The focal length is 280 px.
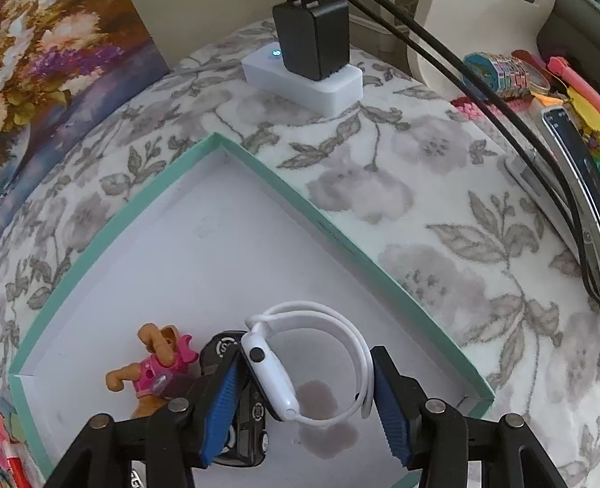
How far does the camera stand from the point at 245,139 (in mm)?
218

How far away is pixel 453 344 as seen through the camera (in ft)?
0.352

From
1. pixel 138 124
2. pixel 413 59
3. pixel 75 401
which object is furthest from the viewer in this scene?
pixel 138 124

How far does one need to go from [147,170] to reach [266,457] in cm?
24.4

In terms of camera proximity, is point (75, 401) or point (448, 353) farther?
point (75, 401)

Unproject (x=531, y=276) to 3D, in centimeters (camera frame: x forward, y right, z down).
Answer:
(14.1, 15.5, 1.6)

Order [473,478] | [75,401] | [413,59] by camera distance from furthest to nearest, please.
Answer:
[413,59] > [75,401] > [473,478]

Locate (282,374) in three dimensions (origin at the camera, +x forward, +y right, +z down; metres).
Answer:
(0.100, -0.007, 0.050)

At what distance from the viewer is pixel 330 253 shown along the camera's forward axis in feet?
0.531

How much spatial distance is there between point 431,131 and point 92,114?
15.91 inches

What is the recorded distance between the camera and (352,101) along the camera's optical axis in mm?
218

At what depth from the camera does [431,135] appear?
0.650ft

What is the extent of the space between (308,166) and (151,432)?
182 mm

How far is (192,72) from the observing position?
0.294m

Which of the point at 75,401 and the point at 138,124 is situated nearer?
the point at 75,401

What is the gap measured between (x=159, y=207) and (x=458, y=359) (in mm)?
210

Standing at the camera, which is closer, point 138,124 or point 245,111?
point 245,111

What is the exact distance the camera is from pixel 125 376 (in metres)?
0.119

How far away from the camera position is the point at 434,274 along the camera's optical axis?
152 millimetres

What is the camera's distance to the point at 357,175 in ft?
0.618

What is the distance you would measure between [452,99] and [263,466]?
335 mm

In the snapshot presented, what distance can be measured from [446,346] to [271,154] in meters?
0.173

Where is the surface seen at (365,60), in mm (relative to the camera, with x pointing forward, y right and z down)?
(256, 69, -203)
